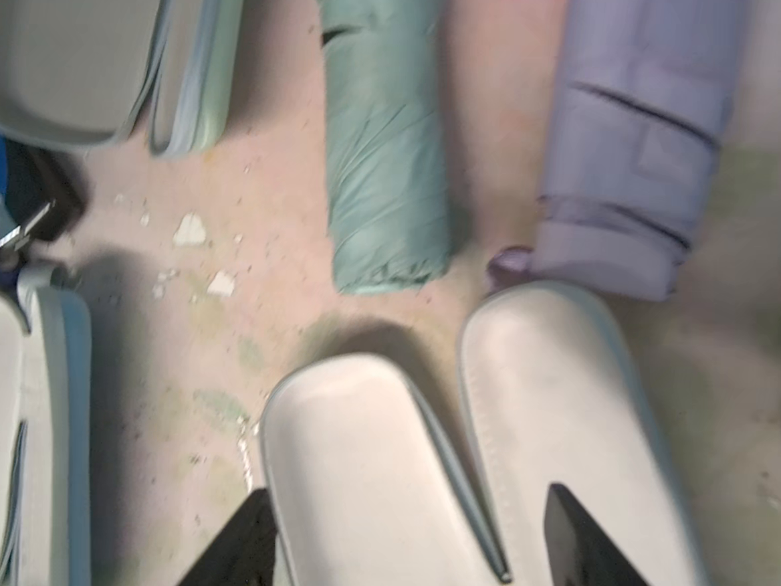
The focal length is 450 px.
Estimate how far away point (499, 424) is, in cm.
20.8
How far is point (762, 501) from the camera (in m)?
0.182
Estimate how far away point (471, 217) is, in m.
0.219
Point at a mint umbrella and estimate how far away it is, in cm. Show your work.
Position in the image: (385, 110)
Edges: (324, 67), (440, 60)
Apparent size = √((440 - 324)² + (67 - 60)²) = 116 px
Physical size ≈ 5.3 cm
Depth = focal length × physical size / apparent size = 450 × 5.3 / 116 = 20.6 cm
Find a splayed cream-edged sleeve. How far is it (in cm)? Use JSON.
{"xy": [446, 457], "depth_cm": 21.1}
